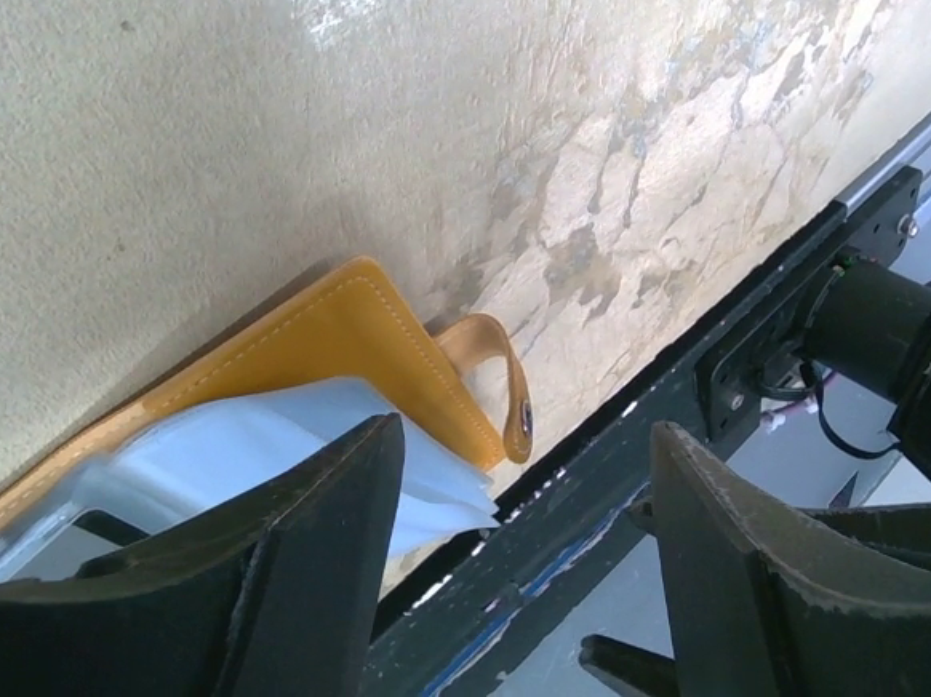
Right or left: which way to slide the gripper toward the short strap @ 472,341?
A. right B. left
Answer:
B
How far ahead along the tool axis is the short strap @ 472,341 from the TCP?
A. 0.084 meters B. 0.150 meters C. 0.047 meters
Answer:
C
